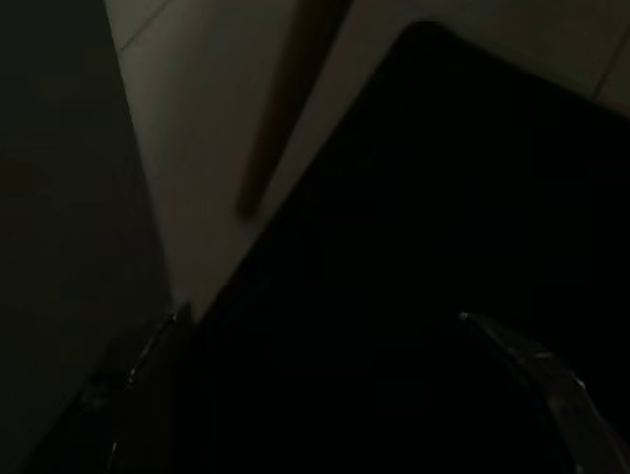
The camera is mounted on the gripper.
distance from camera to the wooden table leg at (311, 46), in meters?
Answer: About 0.568 meters.
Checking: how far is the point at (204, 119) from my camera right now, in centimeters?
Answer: About 91.3 centimeters.
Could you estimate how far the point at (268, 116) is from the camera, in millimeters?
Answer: About 717 millimeters.
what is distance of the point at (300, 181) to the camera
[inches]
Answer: About 34.5 inches.
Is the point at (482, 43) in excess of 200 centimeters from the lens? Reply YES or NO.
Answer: NO.
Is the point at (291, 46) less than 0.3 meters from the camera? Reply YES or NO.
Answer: NO.
